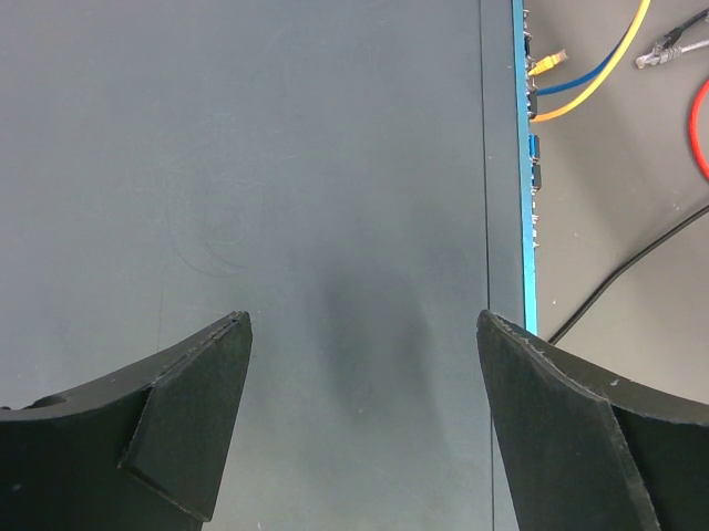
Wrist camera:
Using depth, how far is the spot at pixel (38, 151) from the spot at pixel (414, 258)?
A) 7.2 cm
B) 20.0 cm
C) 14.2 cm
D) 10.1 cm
B) 20.0 cm
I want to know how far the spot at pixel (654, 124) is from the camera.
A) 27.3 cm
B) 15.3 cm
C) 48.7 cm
C) 48.7 cm
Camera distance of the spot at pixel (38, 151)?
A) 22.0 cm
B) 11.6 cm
A) 22.0 cm
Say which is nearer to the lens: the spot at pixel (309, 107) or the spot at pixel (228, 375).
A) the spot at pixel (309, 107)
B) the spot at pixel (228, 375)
B) the spot at pixel (228, 375)
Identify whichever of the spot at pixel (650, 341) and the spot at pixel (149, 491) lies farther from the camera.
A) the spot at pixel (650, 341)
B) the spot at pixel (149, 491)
A) the spot at pixel (650, 341)
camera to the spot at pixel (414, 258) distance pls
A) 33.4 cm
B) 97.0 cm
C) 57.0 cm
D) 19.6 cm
D) 19.6 cm
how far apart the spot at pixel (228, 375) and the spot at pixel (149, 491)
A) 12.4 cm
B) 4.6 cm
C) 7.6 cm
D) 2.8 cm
B) 4.6 cm
